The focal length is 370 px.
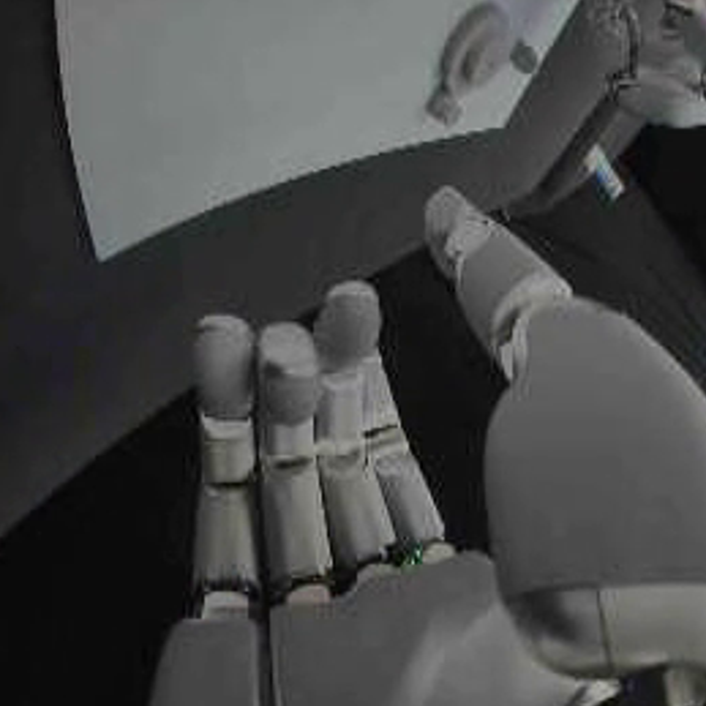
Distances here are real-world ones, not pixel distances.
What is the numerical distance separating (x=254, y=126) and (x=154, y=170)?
0.052m

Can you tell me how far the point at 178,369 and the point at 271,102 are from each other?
0.181m

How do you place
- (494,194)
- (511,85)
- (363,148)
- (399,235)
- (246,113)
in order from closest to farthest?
(246,113), (363,148), (511,85), (399,235), (494,194)

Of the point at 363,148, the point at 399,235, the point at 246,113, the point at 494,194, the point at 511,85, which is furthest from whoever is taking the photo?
the point at 494,194

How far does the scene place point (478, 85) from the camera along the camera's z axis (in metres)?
0.229

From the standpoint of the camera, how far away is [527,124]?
41.7 cm

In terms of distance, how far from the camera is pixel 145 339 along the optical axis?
0.231 metres

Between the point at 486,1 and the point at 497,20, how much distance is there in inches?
0.51

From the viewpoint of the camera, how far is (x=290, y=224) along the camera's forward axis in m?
0.264

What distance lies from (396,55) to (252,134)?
9.2 cm

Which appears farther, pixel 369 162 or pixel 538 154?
pixel 538 154

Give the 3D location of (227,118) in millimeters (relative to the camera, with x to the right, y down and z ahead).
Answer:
(-62, -85, 157)

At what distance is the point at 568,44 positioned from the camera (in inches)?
12.34

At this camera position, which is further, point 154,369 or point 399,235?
point 399,235

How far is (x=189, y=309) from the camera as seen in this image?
0.803ft

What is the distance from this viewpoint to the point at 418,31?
0.603 ft

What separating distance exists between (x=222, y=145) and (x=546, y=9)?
27.6cm

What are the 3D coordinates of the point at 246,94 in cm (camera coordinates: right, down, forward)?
(-5.3, -9.3, 15.4)

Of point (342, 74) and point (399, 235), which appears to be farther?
point (399, 235)

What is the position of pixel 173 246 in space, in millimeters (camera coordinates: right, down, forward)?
(-104, -47, 200)

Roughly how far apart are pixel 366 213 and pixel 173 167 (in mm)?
199

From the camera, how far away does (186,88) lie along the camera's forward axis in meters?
0.133

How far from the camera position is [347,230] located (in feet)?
1.069
